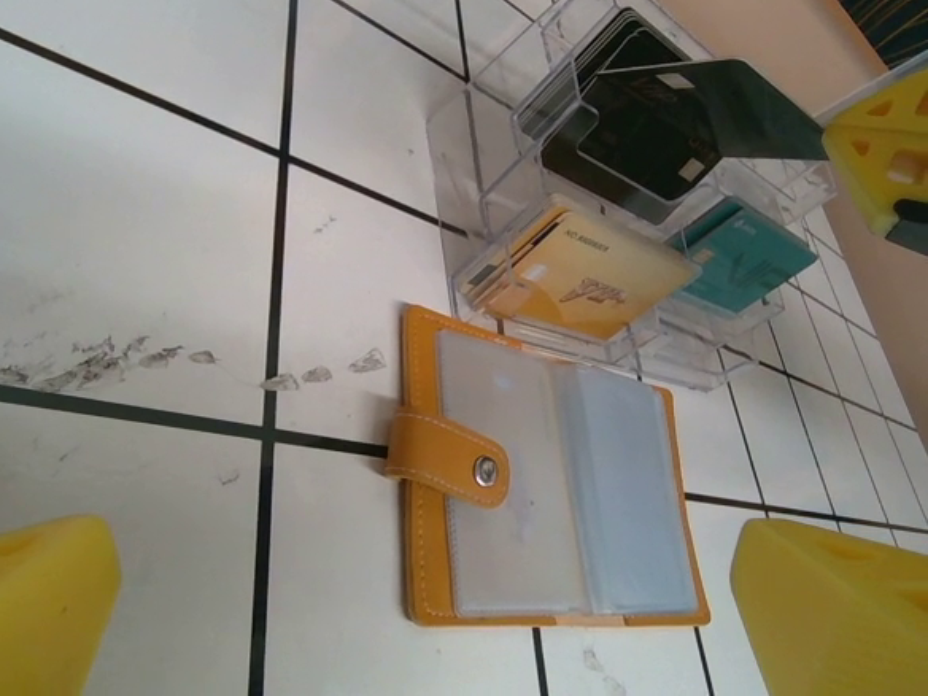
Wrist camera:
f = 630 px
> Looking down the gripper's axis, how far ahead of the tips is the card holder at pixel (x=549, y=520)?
around 10 centimeters
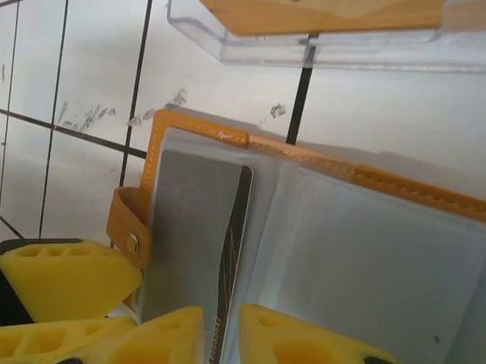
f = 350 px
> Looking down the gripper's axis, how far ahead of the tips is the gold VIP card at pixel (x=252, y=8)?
around 6 centimeters
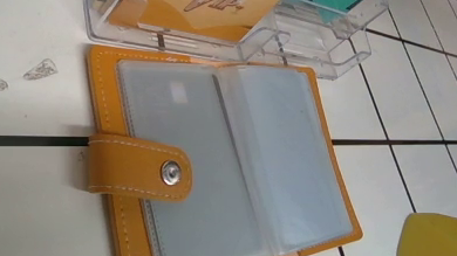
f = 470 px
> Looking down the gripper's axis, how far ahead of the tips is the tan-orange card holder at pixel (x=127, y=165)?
around 7 centimeters
